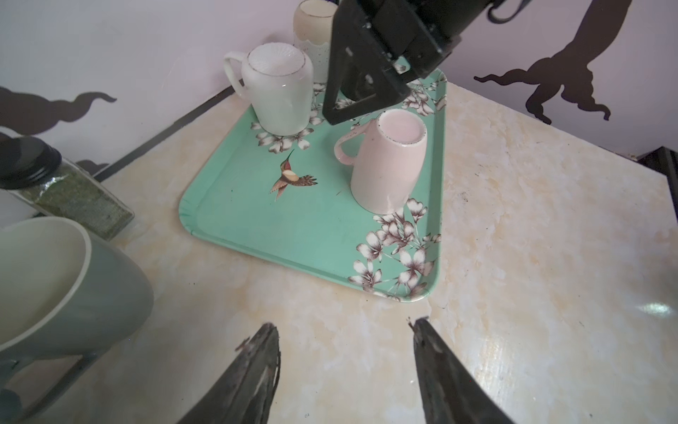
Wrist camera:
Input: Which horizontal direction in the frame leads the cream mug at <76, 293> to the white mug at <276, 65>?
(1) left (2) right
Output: 2
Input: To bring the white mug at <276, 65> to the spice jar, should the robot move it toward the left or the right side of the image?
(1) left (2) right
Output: 1
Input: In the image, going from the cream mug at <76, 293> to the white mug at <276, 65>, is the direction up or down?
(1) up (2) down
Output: 1
